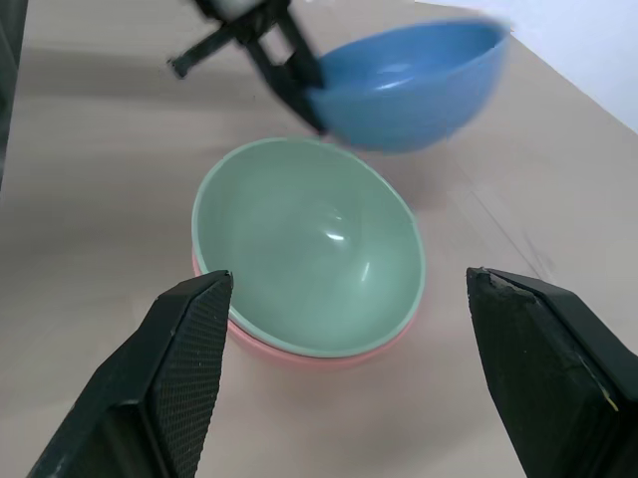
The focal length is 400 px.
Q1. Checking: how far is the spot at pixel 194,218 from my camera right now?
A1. About 7.4 in.

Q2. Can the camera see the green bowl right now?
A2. Yes.

